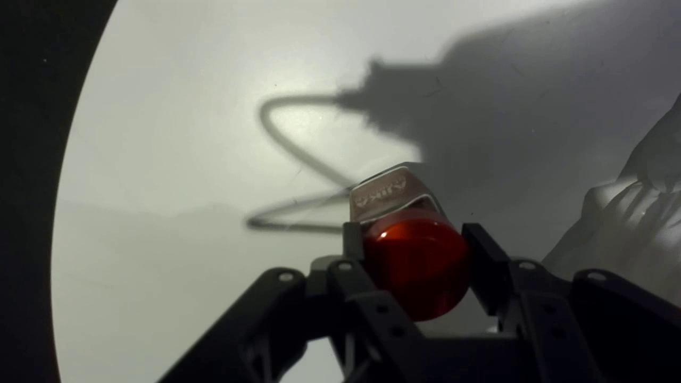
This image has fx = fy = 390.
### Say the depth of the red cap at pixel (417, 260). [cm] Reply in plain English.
The photo places the red cap at pixel (417, 260) at a depth of 15.3 cm.

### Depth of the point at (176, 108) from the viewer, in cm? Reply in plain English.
The depth of the point at (176, 108) is 27.1 cm.

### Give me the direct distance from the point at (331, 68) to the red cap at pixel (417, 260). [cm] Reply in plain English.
Going straight from the point at (331, 68) to the red cap at pixel (417, 260) covers 15.8 cm.

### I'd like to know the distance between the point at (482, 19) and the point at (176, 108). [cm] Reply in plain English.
The point at (482, 19) and the point at (176, 108) are 21.2 cm apart.

